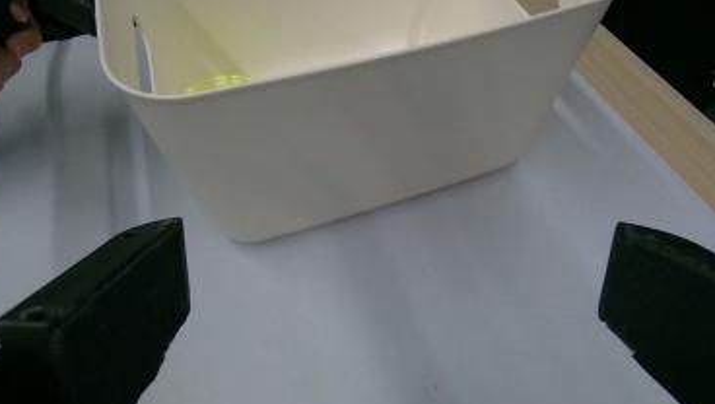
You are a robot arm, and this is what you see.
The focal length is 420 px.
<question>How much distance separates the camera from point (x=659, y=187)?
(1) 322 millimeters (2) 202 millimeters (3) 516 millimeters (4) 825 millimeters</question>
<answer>(1)</answer>
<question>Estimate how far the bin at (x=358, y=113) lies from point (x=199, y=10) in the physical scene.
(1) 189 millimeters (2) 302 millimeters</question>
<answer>(1)</answer>
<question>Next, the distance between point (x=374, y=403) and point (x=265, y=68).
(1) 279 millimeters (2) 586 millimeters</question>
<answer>(1)</answer>
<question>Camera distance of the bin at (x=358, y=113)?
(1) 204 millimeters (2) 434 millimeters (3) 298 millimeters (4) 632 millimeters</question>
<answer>(1)</answer>
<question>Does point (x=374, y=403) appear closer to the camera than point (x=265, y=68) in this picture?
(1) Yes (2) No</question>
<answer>(1)</answer>
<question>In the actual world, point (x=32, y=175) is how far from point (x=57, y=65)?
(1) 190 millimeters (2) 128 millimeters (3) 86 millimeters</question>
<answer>(2)</answer>
